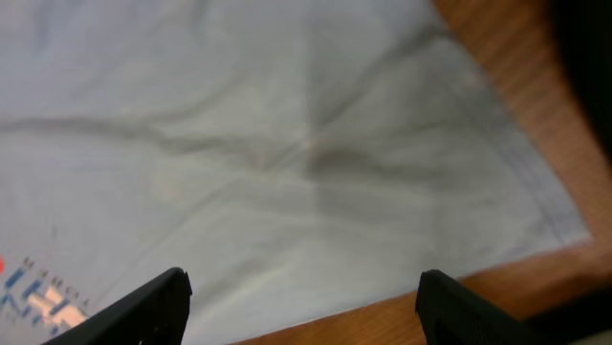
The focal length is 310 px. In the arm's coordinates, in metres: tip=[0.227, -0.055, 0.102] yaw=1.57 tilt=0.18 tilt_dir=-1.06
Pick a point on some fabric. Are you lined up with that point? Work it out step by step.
Fabric: pixel (273, 144)
Spot straight below the gripper: (333, 139)
Offset right in the image ~ -0.038 m
Offset up in the image ~ -0.006 m
Image right, in the arm's axes = (cos(yaw), sin(yaw)) = (cos(1.57), sin(1.57)) = (0.001, 1.000)
Image up, in the arm's axes = (-sin(yaw), cos(yaw)) = (-1.000, 0.001)
Move = offset right * image right + offset up * image up = -0.038 * (0.001, 1.000) + (-0.006) * (-1.000, 0.001) = (0.006, -0.038) m
Target = tip + move = (0.227, -0.055) + (0.006, -0.038) = (0.233, -0.093) m
Length of the move = sqrt(0.006**2 + (-0.038)**2) = 0.038 m
Lined up (within 0.02 m)? 0.038 >= 0.02, so no
